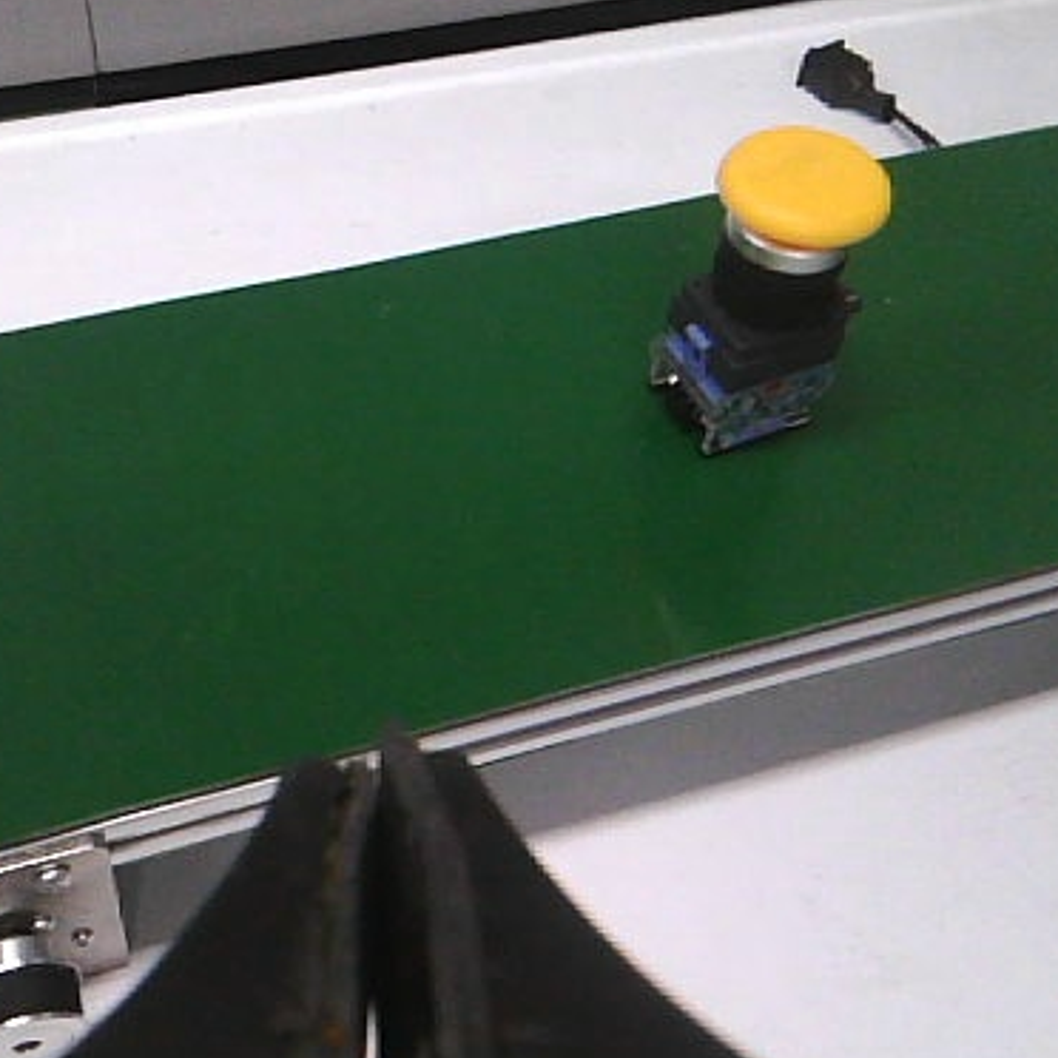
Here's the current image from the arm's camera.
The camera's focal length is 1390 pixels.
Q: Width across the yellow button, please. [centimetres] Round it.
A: 3 cm
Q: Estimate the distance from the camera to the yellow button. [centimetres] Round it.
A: 30 cm
